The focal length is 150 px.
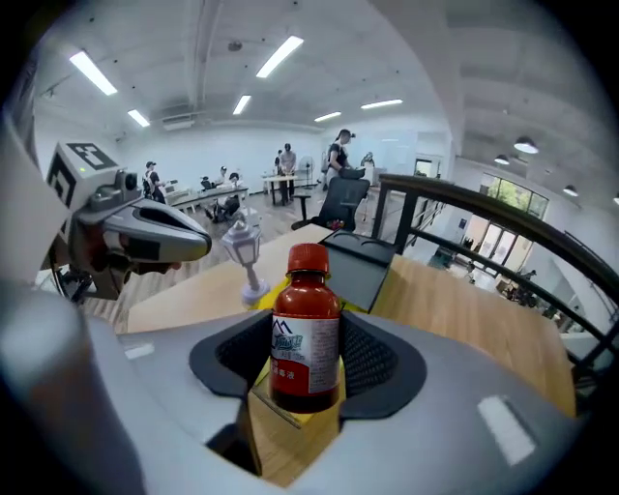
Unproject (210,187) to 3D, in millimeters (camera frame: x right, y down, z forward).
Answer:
(-3141, -1848, 4088)

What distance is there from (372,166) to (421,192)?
6.090 feet

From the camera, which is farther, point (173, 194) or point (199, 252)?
point (173, 194)

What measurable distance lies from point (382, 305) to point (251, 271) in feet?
1.074

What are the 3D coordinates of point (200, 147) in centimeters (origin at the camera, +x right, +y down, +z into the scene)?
(-384.1, -349.0, 402.8)

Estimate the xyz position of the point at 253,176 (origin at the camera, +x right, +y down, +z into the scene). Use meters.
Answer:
(-2.237, -2.844, 5.660)

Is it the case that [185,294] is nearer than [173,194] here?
Yes

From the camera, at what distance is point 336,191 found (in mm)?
1732

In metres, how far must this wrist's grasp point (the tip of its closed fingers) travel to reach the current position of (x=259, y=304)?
0.216

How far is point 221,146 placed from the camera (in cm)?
445.6

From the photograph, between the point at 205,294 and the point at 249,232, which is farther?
the point at 205,294

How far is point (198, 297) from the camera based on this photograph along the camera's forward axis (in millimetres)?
345

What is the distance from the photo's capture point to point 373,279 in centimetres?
31.4

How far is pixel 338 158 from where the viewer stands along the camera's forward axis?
2.206 metres

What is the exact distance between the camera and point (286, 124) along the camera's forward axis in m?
5.092

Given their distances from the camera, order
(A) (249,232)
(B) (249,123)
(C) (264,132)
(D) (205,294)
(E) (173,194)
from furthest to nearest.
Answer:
(C) (264,132)
(B) (249,123)
(E) (173,194)
(D) (205,294)
(A) (249,232)

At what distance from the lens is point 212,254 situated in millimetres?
2024

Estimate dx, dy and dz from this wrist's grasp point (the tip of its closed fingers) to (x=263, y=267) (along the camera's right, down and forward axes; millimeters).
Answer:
(-139, 26, 370)

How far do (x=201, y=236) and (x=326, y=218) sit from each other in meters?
1.655

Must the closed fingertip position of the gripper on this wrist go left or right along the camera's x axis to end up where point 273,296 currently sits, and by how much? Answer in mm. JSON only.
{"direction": "left", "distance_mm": 67}

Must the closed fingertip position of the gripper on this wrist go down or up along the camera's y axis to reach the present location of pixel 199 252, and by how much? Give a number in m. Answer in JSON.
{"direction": "up", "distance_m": 0.043}

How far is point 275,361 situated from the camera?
3.20 inches

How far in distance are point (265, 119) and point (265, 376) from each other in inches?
271.58

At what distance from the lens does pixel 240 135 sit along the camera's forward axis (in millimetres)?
4658

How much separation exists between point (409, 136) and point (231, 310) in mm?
6175

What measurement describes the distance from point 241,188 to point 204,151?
405.4cm

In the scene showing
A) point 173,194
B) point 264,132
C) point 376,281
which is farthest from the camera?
point 264,132
